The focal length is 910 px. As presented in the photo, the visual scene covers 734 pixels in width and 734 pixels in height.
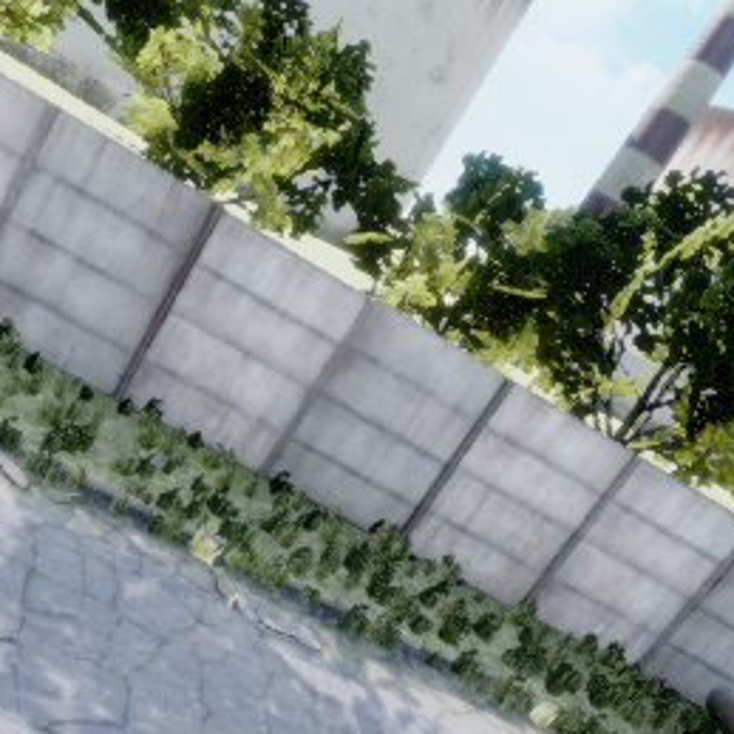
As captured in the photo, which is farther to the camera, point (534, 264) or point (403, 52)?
point (403, 52)

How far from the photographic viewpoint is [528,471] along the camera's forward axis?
55.1ft

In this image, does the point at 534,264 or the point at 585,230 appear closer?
the point at 585,230

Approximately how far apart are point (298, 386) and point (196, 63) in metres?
9.69

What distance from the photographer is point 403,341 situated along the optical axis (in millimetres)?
15831

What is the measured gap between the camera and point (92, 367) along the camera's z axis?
15130mm

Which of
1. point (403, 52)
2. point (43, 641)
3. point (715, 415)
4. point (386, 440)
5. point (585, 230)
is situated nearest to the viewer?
point (43, 641)

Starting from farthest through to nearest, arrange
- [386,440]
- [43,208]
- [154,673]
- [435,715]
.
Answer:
[386,440] > [43,208] > [435,715] > [154,673]

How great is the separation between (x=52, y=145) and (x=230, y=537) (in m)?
6.76

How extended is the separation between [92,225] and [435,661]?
8.63m

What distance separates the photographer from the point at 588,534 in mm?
17314

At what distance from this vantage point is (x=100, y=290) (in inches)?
585

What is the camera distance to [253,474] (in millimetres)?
16018

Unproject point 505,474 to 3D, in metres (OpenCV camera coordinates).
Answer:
(2.48, 2.06, 16.75)

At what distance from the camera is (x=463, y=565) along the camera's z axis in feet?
56.2

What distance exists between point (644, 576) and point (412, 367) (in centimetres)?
635

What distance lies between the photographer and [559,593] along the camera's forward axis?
57.7 feet

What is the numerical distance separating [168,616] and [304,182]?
73.1 metres

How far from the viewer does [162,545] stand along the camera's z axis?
1144cm

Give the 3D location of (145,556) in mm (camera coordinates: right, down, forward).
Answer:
(-2767, 2396, 10884)

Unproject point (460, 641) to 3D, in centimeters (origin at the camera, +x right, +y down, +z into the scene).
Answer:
(149, 450, 1443)

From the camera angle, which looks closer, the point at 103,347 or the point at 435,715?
the point at 435,715

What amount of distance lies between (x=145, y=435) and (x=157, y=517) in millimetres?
2870
